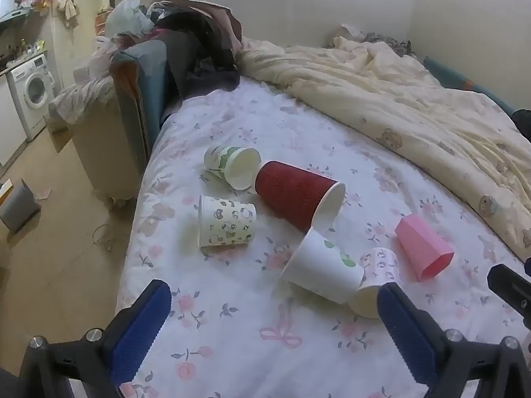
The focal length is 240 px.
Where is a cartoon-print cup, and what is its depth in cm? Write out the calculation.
Position in the image: (224, 222)
Opposite edges: (198, 221), (255, 221)
Size in pixels = 255 - 198 = 57 px
Actual size ≈ 7.1 cm
Depth = focal length × actual size / size in pixels = 240 × 7.1 / 57 = 29.9 cm
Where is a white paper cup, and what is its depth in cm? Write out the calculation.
Position in the image: (319, 267)
Opposite edges: (312, 291), (339, 250)
Size in pixels = √((339 - 312)² + (291 - 250)²) = 49 px
Actual size ≈ 5.4 cm
Depth = focal length × actual size / size in pixels = 240 × 5.4 / 49 = 26.4 cm
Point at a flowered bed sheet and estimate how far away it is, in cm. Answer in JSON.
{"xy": [253, 367], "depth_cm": 21.0}
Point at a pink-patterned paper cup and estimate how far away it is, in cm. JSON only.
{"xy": [428, 253], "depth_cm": 28.4}
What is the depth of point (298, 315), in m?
0.26
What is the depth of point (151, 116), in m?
0.45
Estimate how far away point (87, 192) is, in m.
0.98
